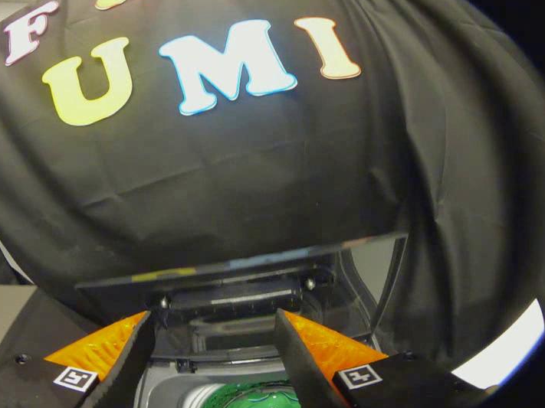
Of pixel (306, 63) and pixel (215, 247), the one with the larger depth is pixel (215, 247).
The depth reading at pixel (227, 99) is 68.0 cm.
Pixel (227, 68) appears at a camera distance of 64.1 cm.
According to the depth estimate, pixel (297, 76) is 68.6 cm from the camera.
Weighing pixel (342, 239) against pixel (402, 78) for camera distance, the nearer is pixel (402, 78).
